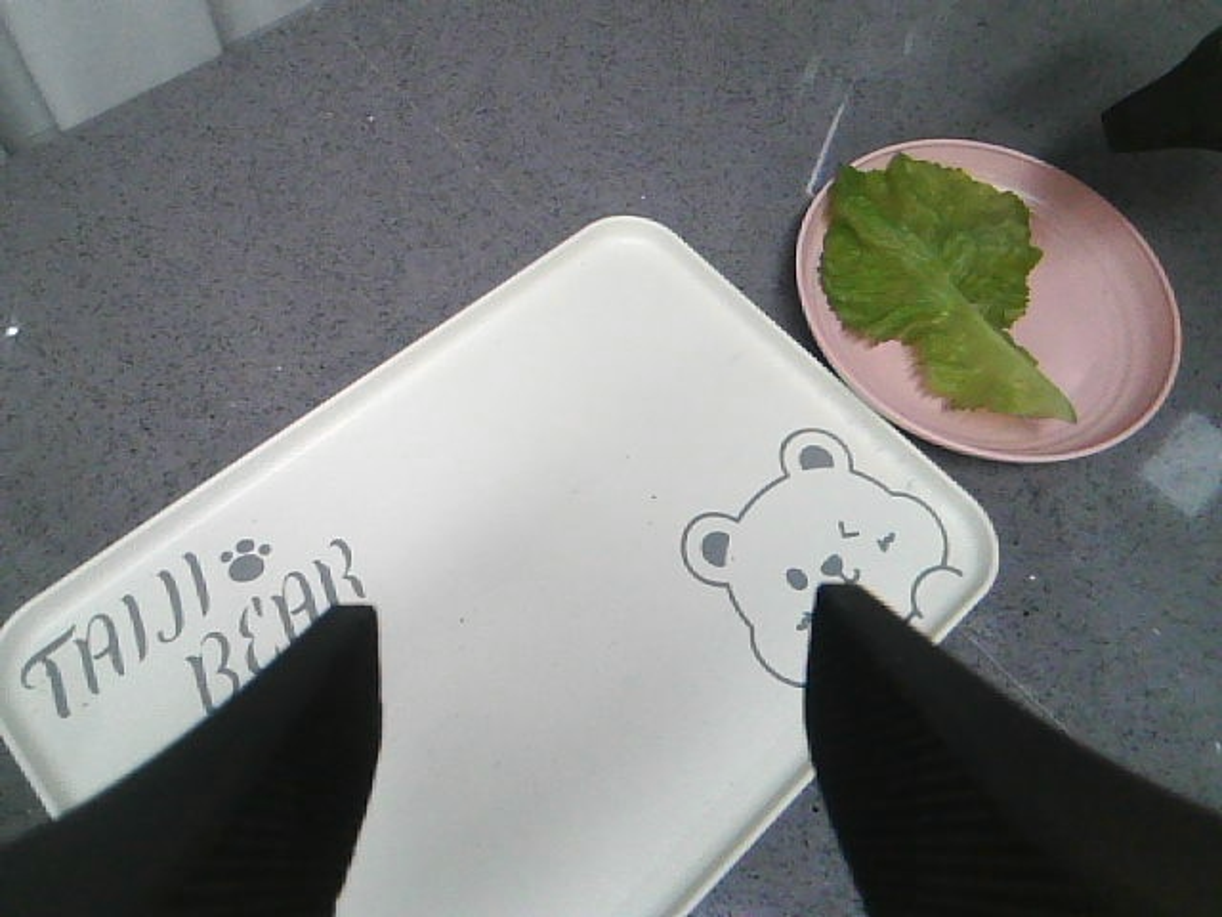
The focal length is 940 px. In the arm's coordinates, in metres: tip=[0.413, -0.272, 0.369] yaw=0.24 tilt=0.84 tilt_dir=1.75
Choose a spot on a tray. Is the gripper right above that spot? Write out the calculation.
Tray: pixel (592, 497)
Going straight down, the gripper lands at: (522, 815)
Error right in the image ≈ 0.028 m
Error up in the image ≈ 0.137 m
Image right, in the arm's axes = (cos(yaw), sin(yaw)) = (cos(0.24), sin(0.24)) = (0.971, 0.238)
Image up, in the arm's axes = (-sin(yaw), cos(yaw)) = (-0.238, 0.971)
Move = error right * image right + error up * image up = 0.028 * (0.971, 0.238) + 0.137 * (-0.238, 0.971) = (-0.005, 0.140) m
Target = tip + move = (0.413, -0.272) + (-0.005, 0.140) = (0.408, -0.132) m
Length of the move = sqrt((-0.005)^2 + 0.140^2) = 0.140 m
Lined up (within 0.02 m)? 0.140 >= 0.02, so no
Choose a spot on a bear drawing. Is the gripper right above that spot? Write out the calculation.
Bear drawing: pixel (825, 524)
Going straight down, the gripper lands at: (522, 815)
Error right in the image ≈ 0.139 m
Error up in the image ≈ 0.127 m
Image right, in the arm's axes = (cos(yaw), sin(yaw)) = (cos(0.24), sin(0.24)) = (0.971, 0.238)
Image up, in the arm's axes = (-sin(yaw), cos(yaw)) = (-0.238, 0.971)
Move = error right * image right + error up * image up = 0.139 * (0.971, 0.238) + 0.127 * (-0.238, 0.971) = (0.105, 0.156) m
Target = tip + move = (0.413, -0.272) + (0.105, 0.156) = (0.518, -0.116) m
Length of the move = sqrt(0.105^2 + 0.156^2) = 0.188 m
Lined up (within 0.02 m)? 0.188 >= 0.02, so no
